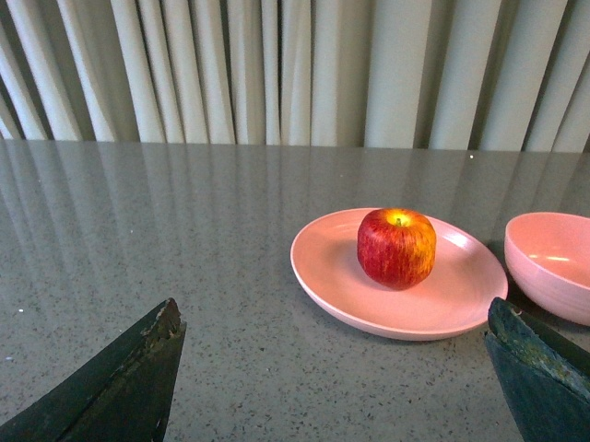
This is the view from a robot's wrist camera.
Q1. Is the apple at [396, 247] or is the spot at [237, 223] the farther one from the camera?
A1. For the apple at [396, 247] versus the spot at [237, 223], the deeper object is the spot at [237, 223].

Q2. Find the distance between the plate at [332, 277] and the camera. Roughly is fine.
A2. In camera coordinates, the plate at [332, 277] has a depth of 350 millimetres.

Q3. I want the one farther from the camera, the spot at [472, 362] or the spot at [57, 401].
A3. Between the spot at [472, 362] and the spot at [57, 401], the one lying at greater depth is the spot at [472, 362].

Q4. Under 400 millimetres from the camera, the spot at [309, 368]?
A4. Yep

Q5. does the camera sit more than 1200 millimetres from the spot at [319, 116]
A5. Nope

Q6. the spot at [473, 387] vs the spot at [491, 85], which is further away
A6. Measured from the camera, the farther of the spot at [473, 387] and the spot at [491, 85] is the spot at [491, 85].

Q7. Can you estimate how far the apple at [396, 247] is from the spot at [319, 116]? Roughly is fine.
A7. The spot at [319, 116] and the apple at [396, 247] are 445 millimetres apart.

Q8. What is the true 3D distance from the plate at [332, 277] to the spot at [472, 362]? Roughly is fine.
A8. In the real scene, the plate at [332, 277] and the spot at [472, 362] are separated by 135 millimetres, point to point.

